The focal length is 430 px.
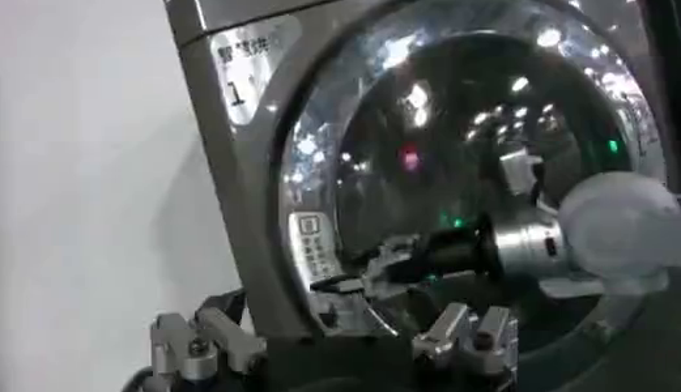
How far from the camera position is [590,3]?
2.165 feet

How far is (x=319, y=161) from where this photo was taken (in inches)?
22.42

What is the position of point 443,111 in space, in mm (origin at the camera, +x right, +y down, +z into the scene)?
(144, -119, 622)

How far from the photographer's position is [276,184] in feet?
1.84

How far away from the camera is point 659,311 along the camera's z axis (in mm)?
675

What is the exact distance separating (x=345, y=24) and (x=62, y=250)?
102.0cm

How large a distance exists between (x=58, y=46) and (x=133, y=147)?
13.09 inches

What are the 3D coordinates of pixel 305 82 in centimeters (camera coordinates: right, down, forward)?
(-4.7, -14.6, 55.6)

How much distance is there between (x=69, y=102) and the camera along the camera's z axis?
44.14 inches

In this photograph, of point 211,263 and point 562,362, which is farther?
point 211,263

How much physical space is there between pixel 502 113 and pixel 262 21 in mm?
356

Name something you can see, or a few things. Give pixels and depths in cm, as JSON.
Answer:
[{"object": "dryer door", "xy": [467, 175], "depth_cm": 62.3}, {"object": "white label", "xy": [313, 243], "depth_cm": 58.1}]

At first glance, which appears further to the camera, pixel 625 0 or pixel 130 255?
pixel 130 255

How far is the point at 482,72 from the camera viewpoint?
2.026ft

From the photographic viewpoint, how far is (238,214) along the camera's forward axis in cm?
56.1

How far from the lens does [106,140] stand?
1.15 m

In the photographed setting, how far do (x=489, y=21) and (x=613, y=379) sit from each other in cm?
55.4
